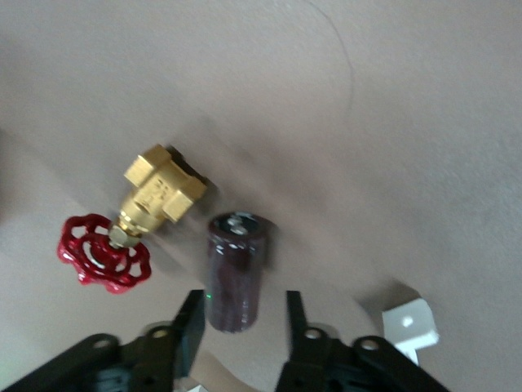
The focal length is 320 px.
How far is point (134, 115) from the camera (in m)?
0.17
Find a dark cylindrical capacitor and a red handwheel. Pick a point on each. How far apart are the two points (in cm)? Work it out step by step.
Dark cylindrical capacitor: at (237, 270), depth: about 15.6 cm
Red handwheel: at (115, 263), depth: about 16.8 cm
Offset across the image: about 6.6 cm
Depth offset = 16.8 - 15.6 = 1.2 cm
Distance = sqrt(offset across the image^2 + depth offset^2) = sqrt(6.6^2 + 1.2^2) = 6.7 cm
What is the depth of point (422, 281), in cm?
16.7
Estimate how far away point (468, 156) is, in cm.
13.8
